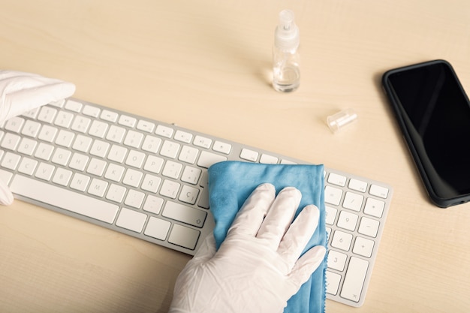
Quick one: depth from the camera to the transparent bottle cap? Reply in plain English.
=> The image puts the transparent bottle cap at a depth of 684 mm.
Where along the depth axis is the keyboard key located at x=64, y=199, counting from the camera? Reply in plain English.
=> The estimated depth of the keyboard key located at x=64, y=199 from the camera is 670 mm.
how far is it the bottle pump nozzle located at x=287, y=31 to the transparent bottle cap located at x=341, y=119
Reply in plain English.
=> The distance of the bottle pump nozzle located at x=287, y=31 from the transparent bottle cap located at x=341, y=119 is about 111 mm.
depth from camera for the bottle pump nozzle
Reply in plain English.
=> The distance from the camera to the bottle pump nozzle is 648 mm.
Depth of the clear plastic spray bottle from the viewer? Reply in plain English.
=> Along the camera's viewing axis, the clear plastic spray bottle is 708 mm out.
